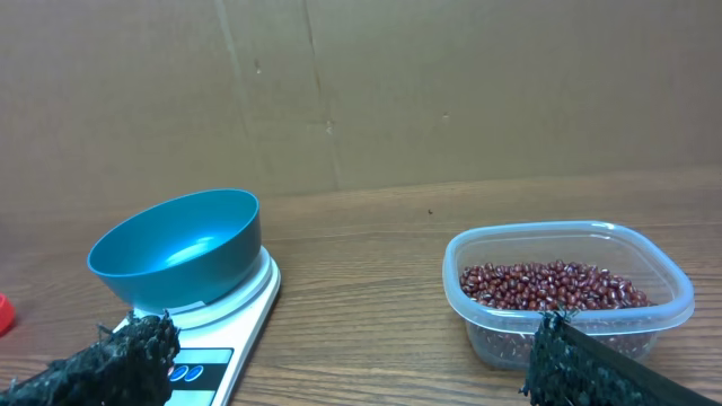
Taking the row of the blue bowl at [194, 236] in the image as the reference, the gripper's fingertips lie below it.
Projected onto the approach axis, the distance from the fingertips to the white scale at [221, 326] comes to 19.2 centimeters.
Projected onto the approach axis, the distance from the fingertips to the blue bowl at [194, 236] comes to 31.5 centimeters.
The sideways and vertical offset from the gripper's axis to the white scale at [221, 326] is 13.0 centimeters left and 18.0 centimeters down.
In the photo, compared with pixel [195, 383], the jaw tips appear higher.
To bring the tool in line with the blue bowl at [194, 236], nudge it left.
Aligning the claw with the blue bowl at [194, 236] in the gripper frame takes 20.2 centimeters left and 15.3 centimeters down.
